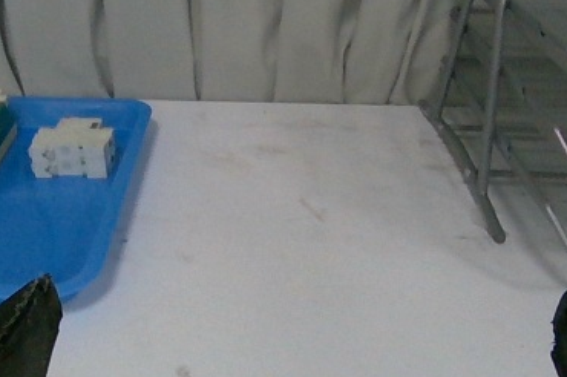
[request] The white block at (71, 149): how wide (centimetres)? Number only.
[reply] 8.0
